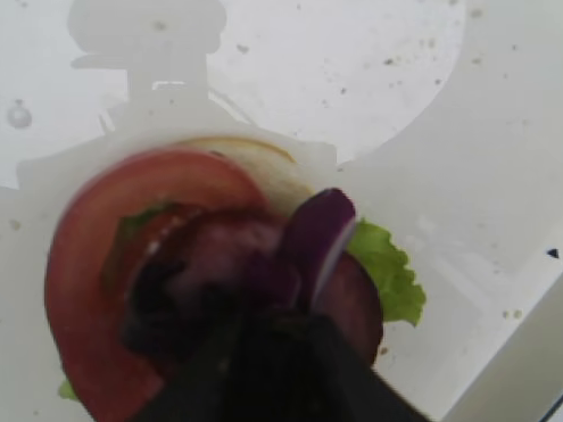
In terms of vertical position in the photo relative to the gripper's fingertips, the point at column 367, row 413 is further down.
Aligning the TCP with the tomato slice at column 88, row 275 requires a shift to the left.
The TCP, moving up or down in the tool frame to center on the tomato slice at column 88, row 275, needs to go 9 mm up.
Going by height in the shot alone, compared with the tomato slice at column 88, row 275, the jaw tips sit lower.
